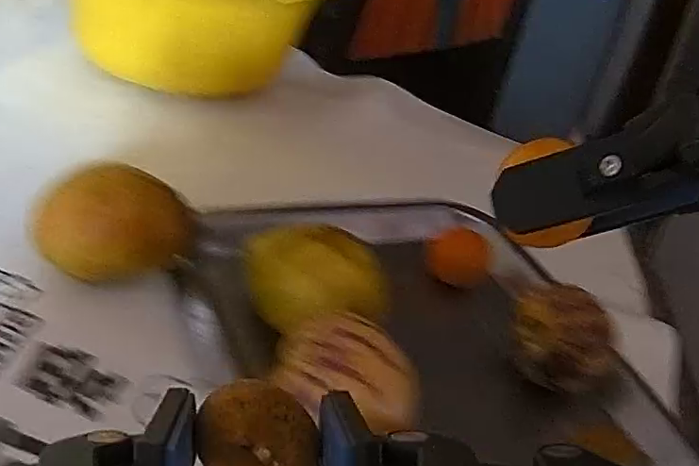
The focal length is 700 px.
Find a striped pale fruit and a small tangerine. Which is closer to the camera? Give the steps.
Striped pale fruit: at (350, 358), depth ≈ 23.5 cm
Small tangerine: at (457, 257), depth ≈ 35.3 cm
Compare the depths: 23.5 < 35.3
Closer: striped pale fruit
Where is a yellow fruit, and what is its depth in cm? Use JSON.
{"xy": [313, 274], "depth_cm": 27.9}
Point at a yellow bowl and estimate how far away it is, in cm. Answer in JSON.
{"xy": [189, 38], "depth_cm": 44.6}
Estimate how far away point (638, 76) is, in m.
2.130
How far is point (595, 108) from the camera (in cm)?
227.8
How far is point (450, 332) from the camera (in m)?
0.332
